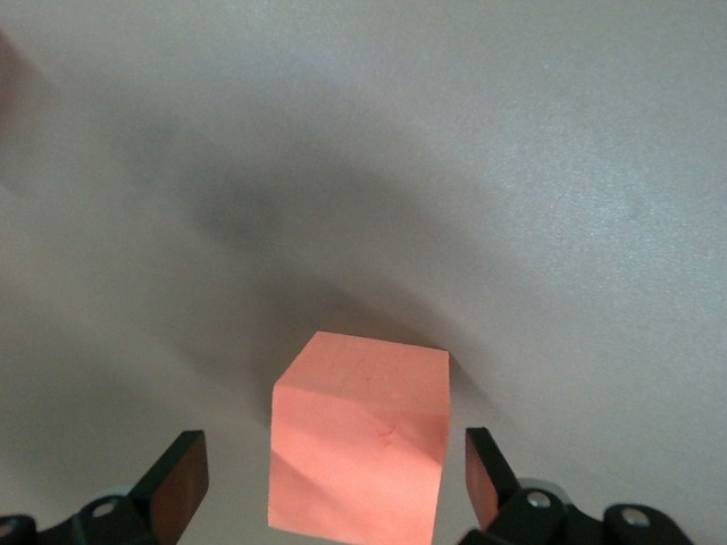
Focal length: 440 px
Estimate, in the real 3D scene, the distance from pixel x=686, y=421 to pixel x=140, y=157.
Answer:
10.6 in
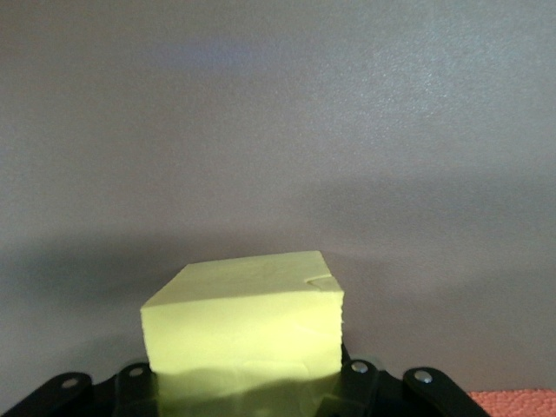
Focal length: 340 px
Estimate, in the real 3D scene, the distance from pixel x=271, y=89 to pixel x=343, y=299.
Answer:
4.2 in
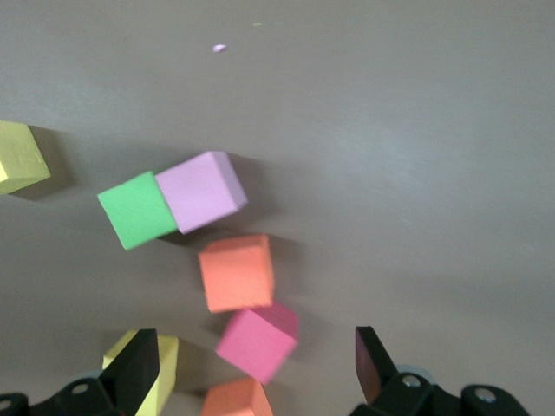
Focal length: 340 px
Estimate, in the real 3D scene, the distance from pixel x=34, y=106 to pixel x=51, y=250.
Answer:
6.5 in
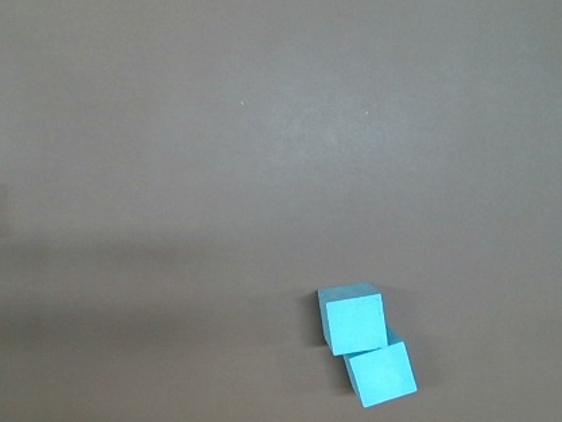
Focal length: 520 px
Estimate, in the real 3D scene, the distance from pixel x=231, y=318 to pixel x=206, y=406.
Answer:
4.4 in
